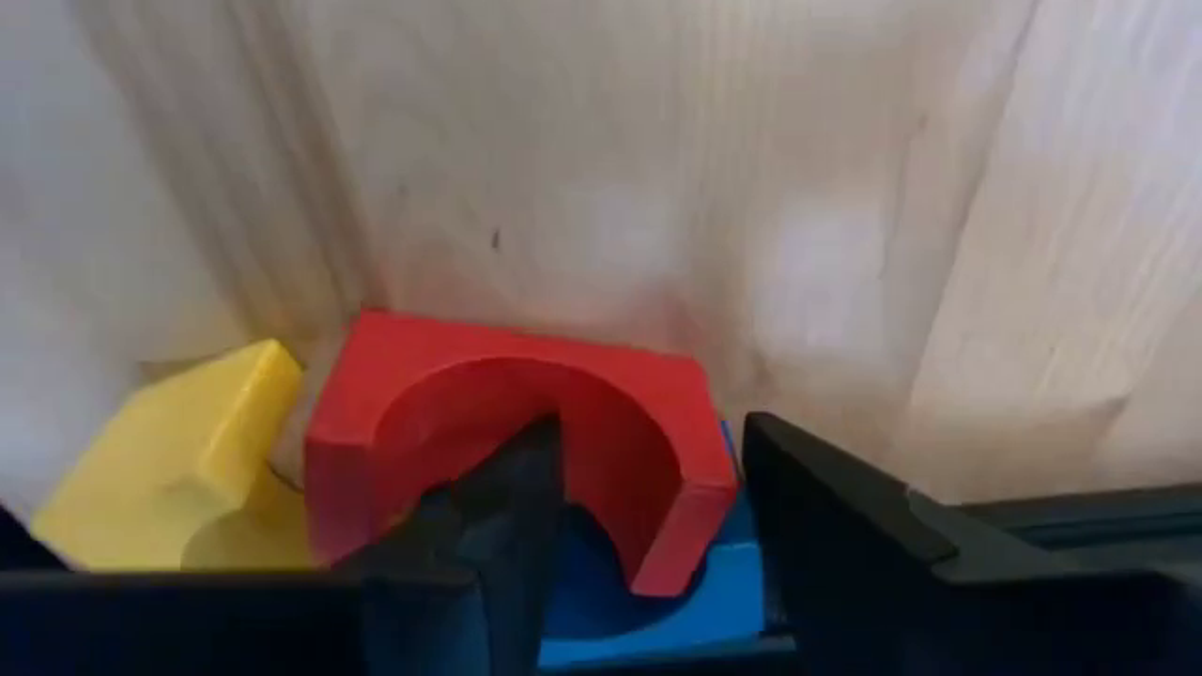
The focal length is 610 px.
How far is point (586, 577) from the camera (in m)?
0.10
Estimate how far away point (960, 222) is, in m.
0.10
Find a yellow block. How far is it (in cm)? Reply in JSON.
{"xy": [173, 500], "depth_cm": 8.5}
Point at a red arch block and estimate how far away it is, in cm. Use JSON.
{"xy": [440, 385], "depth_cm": 9.4}
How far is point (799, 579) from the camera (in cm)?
8.5
